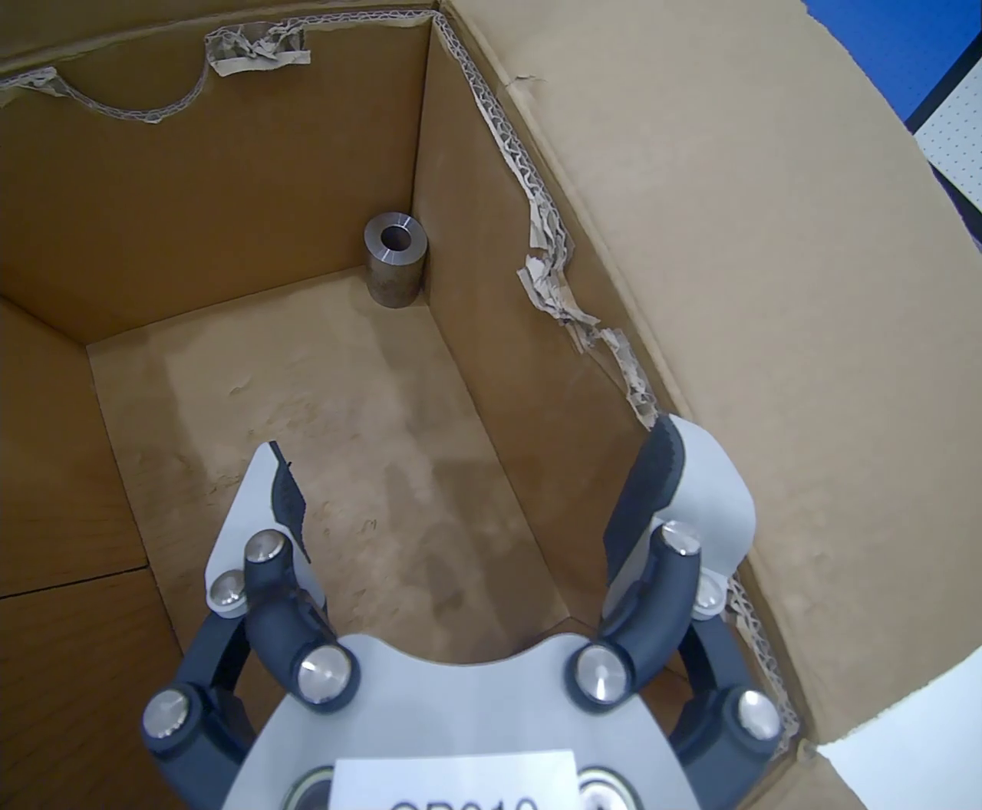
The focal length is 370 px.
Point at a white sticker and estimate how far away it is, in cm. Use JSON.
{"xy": [540, 780], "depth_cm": 5.1}
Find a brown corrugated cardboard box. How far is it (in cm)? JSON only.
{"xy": [776, 248], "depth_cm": 13.2}
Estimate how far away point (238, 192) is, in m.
0.181
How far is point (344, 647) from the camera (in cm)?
6.0
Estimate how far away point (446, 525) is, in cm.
25.0
